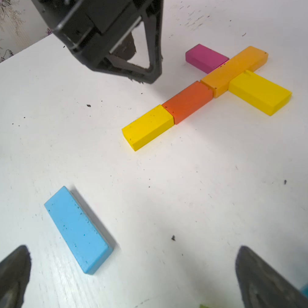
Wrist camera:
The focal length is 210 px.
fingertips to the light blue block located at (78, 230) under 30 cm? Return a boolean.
true
